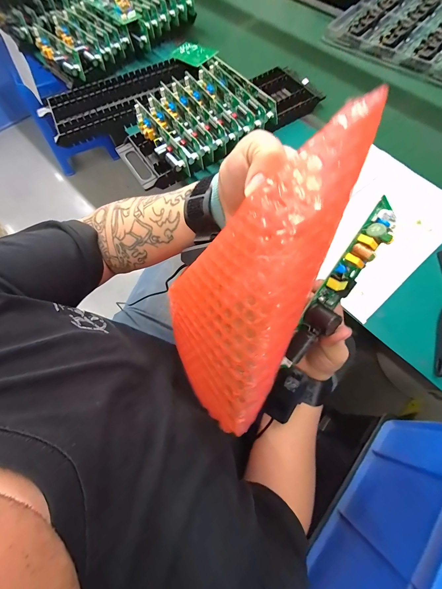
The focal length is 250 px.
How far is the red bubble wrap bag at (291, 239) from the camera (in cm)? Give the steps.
Opposite edges: (381, 84), (229, 433)
Actual size ≈ 25.7 cm
Size in the image = √((381 - 229)² + (433 - 84)²) = 381 px
Depth = focal length × actual size / size in the image = 250 × 25.7 / 381 = 16.9 cm
